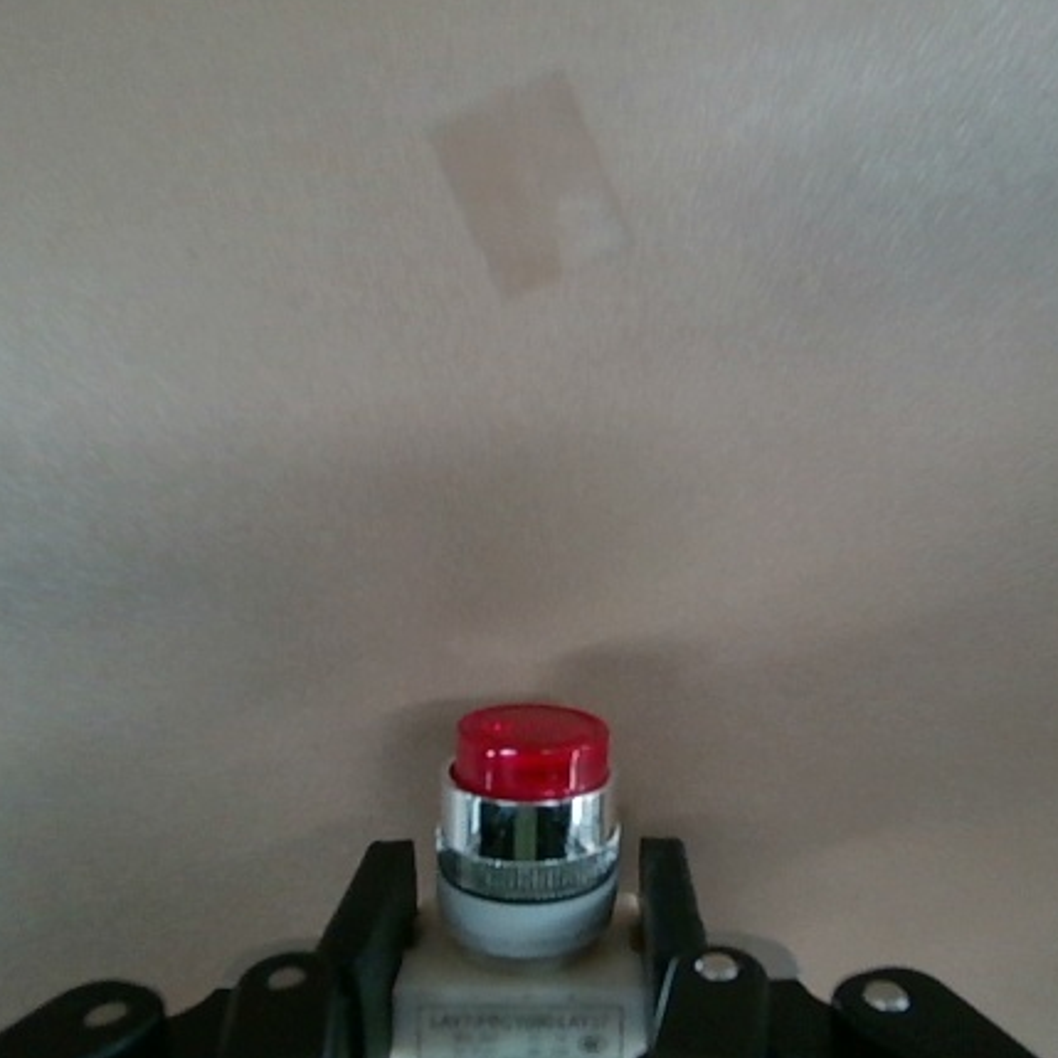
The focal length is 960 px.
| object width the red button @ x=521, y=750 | 2.3 cm. |
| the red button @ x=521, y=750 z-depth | 13.9 cm. |
